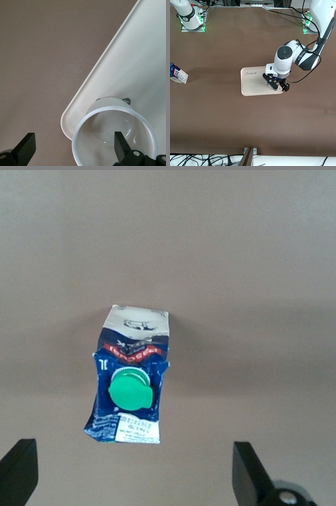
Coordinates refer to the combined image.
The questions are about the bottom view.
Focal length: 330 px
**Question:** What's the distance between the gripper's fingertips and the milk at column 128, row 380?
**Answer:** Roughly 3.9 inches.

